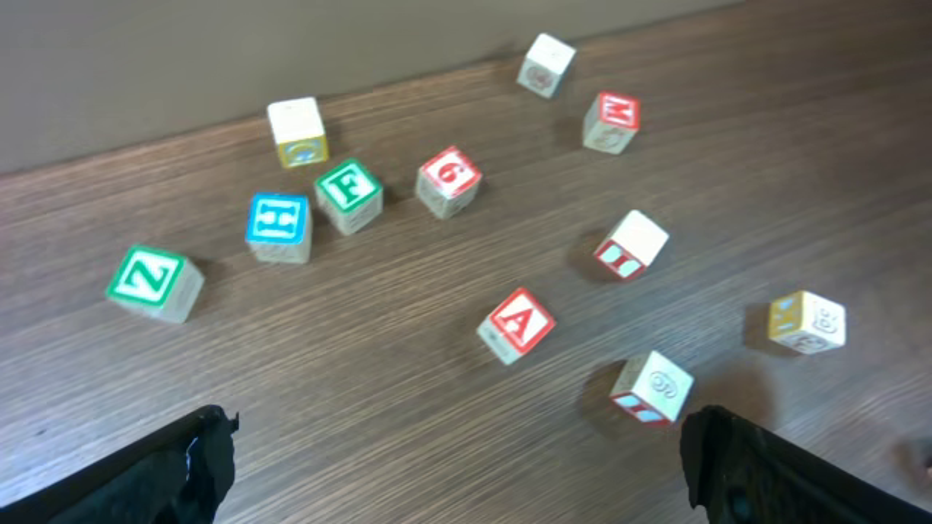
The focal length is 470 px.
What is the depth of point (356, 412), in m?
0.265
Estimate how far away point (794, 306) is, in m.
0.316
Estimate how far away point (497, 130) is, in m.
0.359
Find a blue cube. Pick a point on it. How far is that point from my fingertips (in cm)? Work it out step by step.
Where the fingertips would meet: pixel (462, 429), depth ≈ 9.5 cm
Blue cube: pixel (277, 226), depth ≈ 26.8 cm
Ahead = object depth - fingertip depth = 26.8 - 9.5 = 17.3 cm
Right of the fingertips ≈ -10.7 cm
Down from the fingertips ≈ -5.4 cm
Distance = sqrt(ahead^2 + right^2 + down^2) = sqrt(17.3^2 + (-10.7)^2 + (-5.4)^2) = 21.0 cm
